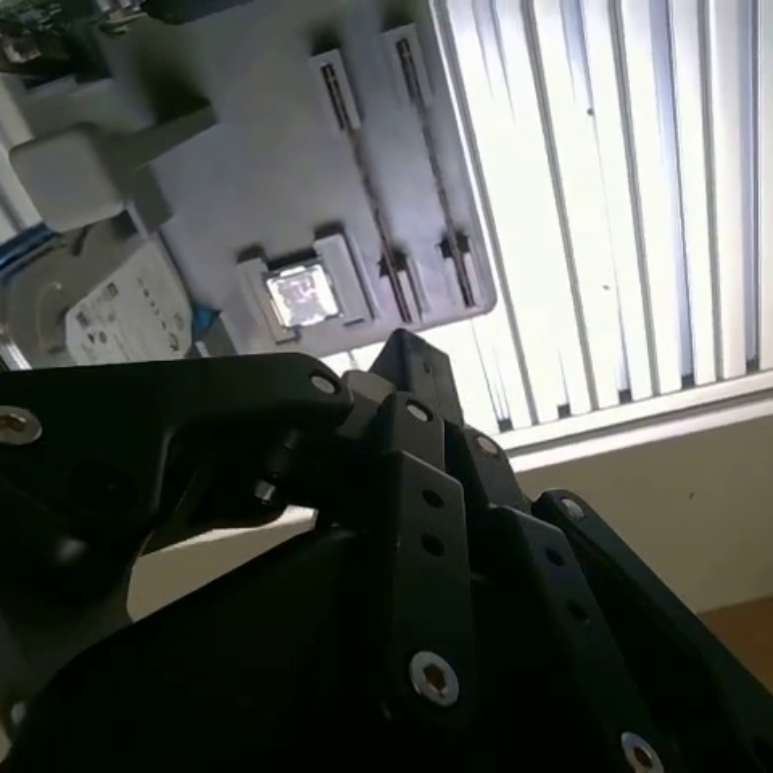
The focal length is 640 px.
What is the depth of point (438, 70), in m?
0.31
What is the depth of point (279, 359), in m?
0.11
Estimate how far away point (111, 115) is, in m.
0.32
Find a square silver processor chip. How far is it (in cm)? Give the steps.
Position in the image: (301, 293)
Edge pixels: (292, 268), (312, 324)
Apparent size = √((312 - 292)² + (324 - 268)²) = 59 px
Physical size ≈ 3.4 cm
Depth = focal length × physical size / apparent size = 640 × 3.4 / 59 = 36.9 cm
